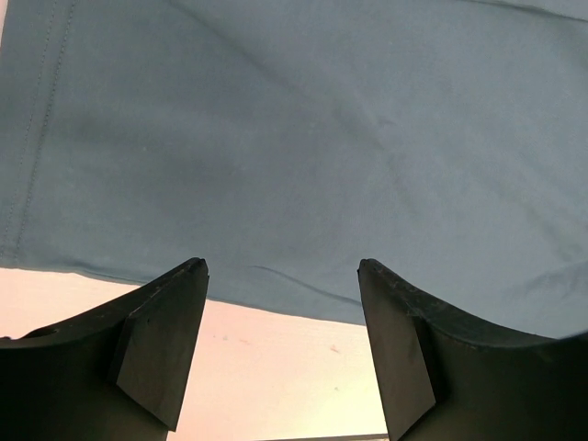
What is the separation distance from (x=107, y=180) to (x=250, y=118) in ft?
0.287

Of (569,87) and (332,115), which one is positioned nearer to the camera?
(332,115)

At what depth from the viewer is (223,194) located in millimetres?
222

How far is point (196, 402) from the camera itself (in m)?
0.304

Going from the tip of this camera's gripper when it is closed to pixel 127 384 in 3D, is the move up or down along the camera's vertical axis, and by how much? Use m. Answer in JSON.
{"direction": "down", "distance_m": 0.019}

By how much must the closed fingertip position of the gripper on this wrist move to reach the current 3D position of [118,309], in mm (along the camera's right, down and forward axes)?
(-39, 5, -59)

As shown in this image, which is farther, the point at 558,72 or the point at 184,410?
the point at 184,410

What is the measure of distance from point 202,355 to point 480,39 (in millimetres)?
289

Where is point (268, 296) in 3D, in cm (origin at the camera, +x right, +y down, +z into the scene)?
(-2.1, 5.3, 26.9)

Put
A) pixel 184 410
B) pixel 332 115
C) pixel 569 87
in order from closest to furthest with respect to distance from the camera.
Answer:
pixel 332 115 < pixel 569 87 < pixel 184 410

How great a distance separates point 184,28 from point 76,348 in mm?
165

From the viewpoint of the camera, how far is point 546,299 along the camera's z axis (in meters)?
0.359

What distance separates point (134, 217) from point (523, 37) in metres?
0.261

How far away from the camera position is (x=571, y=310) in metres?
0.380

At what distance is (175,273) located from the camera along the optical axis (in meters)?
0.122

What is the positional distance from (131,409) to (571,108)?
0.315 meters

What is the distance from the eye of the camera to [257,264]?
253 mm

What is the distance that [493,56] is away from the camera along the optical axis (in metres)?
0.221

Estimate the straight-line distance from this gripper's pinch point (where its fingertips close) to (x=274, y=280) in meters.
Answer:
0.118

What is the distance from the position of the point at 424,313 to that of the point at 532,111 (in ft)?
0.758

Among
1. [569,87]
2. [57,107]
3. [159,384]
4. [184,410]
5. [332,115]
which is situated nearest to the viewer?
[159,384]

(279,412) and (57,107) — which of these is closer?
(57,107)

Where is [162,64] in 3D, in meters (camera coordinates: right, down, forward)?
(-0.068, -0.081, 0.181)

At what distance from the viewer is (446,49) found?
0.213 m

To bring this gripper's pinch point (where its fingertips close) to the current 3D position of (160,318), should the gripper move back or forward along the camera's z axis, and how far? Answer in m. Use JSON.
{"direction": "back", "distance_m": 0.050}

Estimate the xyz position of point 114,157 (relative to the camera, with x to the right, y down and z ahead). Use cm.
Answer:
(-10.0, -3.7, 19.6)

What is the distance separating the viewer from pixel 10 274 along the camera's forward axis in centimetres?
21.1
